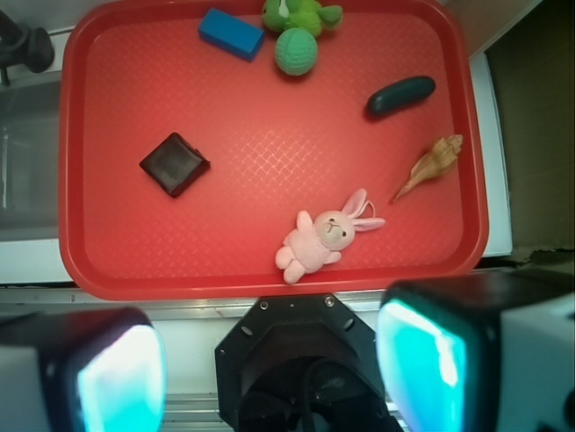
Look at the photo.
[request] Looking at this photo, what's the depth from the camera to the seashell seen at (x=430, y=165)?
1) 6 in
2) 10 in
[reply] 2
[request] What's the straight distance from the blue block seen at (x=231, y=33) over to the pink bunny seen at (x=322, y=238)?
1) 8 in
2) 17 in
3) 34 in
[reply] 1
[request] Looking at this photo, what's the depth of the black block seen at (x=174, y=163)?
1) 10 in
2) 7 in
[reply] 1
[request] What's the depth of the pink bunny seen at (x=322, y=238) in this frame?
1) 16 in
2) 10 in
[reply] 2
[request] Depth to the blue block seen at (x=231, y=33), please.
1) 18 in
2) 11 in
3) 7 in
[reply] 2
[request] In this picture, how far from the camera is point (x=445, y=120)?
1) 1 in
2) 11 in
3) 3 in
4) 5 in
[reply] 2
